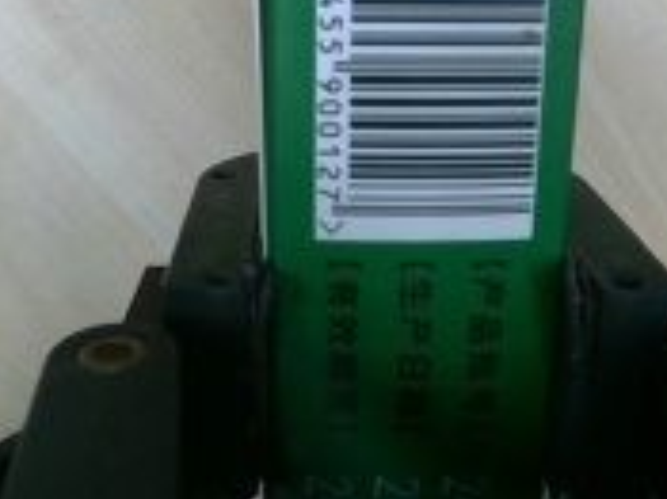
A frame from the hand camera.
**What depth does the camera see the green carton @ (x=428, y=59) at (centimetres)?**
7.5 centimetres

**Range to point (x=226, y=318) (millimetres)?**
78 millimetres

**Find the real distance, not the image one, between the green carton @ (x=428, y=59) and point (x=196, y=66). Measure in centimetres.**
16.3 centimetres

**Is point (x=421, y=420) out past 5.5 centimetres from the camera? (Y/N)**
Y

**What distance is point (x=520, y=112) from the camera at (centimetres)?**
7.7 centimetres

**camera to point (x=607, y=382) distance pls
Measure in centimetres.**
8.1 centimetres

